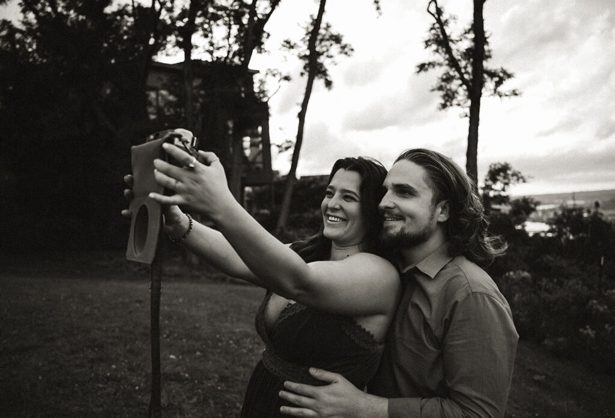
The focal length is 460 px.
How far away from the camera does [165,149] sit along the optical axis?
4.24 feet

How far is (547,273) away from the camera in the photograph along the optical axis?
12266mm

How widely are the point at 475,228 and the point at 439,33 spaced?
44.1ft

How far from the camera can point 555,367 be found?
7.71m

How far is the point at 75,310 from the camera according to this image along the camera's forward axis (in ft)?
28.3

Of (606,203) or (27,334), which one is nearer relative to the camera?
(27,334)

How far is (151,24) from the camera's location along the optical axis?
55.1 ft

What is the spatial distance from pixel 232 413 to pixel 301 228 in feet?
57.0

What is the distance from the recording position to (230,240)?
4.70 ft

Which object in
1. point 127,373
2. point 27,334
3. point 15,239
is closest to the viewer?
point 127,373

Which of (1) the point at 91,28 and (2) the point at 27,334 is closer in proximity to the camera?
(2) the point at 27,334

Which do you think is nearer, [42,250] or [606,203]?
[606,203]

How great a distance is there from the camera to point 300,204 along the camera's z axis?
28438 mm

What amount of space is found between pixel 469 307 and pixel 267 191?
99.9 ft

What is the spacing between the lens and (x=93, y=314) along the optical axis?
8422 millimetres

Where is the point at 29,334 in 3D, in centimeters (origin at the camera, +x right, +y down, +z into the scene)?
(-421, 190, 690)

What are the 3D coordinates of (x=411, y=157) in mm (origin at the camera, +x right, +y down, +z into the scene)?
(534, -265, 2338)

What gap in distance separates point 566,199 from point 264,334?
16464 millimetres

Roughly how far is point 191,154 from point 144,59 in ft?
59.4

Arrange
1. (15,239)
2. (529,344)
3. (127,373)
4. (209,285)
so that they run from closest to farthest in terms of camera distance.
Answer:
(127,373) → (529,344) → (209,285) → (15,239)

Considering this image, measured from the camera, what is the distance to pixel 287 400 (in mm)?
2170

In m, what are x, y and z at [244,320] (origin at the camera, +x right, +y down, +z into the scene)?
(-1.27, 2.22, 9.12)

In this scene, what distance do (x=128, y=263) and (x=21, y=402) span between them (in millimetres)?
12886
